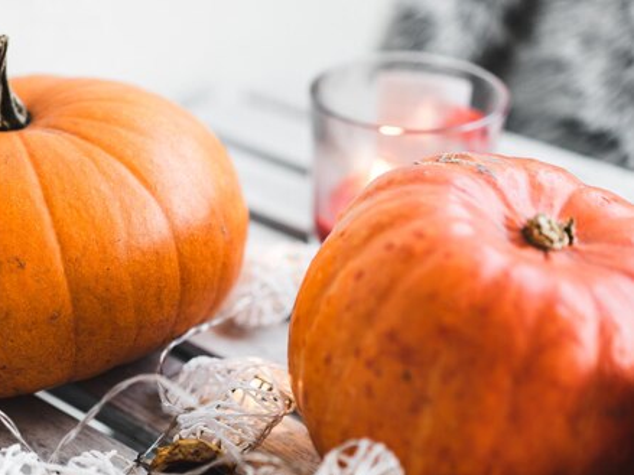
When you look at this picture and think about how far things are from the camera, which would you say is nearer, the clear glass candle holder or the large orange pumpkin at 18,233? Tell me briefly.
The large orange pumpkin sits closer.

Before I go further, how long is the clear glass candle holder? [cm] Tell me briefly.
About 10.1 cm.

